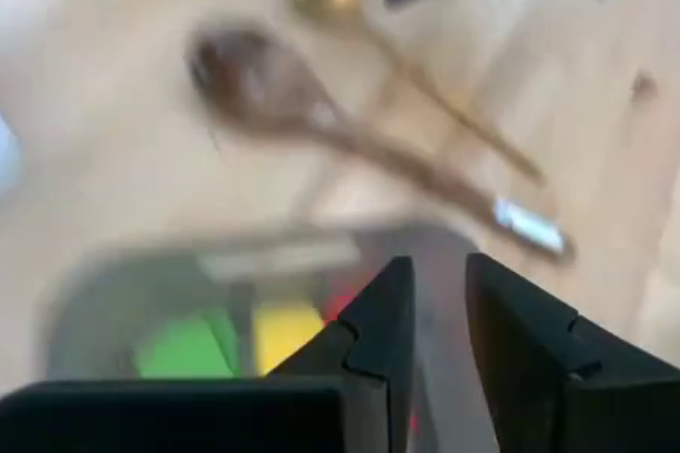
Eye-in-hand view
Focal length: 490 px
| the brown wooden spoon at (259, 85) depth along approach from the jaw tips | 16.0 cm |
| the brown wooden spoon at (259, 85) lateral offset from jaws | Left by 7.9 cm |
